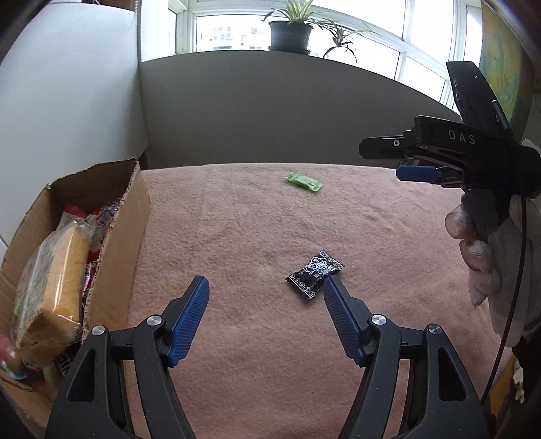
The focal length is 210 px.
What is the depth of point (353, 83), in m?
0.58
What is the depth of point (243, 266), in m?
0.18
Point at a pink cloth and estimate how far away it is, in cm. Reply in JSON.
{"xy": [254, 337], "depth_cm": 13.7}
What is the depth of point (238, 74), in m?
0.54
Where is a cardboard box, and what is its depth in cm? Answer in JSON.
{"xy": [116, 236], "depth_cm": 12.7}
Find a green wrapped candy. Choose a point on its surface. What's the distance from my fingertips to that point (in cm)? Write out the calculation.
Where the fingertips would meet: at (266, 278), depth ≈ 13.1 cm
Green wrapped candy: at (303, 181), depth ≈ 27.4 cm
Ahead = object depth - fingertip depth = 27.4 - 13.1 = 14.3 cm
Right of the fingertips ≈ 5.0 cm
Down from the fingertips ≈ -9.3 cm
Straight-line distance = √(ahead² + right² + down²) = √(14.3² + 5.0² + (-9.3)²) = 17.8 cm
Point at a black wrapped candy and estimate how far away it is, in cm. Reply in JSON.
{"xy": [314, 274], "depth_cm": 17.3}
